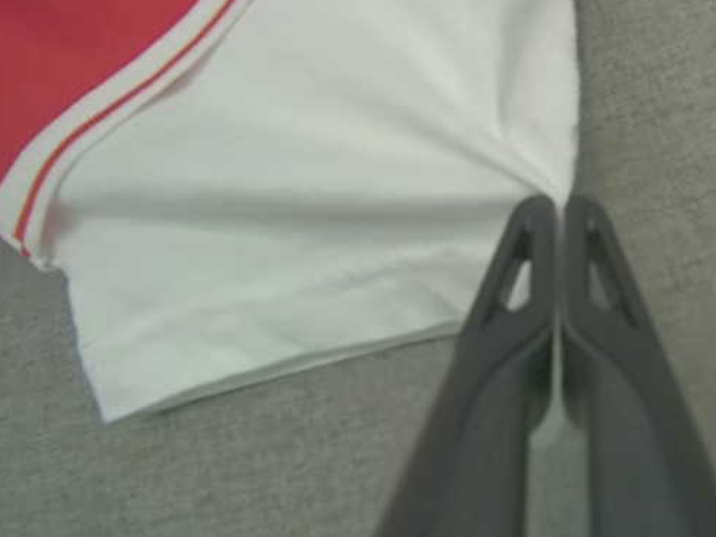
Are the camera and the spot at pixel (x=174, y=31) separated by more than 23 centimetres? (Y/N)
N
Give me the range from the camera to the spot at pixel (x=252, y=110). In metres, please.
Roughly 0.15 metres from the viewpoint.
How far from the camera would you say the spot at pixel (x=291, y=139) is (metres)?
I'd estimate 0.14 metres.
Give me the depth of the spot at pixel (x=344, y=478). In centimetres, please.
It's roughly 15 centimetres from the lens.
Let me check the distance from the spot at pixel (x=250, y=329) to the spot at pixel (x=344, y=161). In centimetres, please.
Roughly 4 centimetres in a straight line.
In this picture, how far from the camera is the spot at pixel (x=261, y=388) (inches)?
6 inches or so.
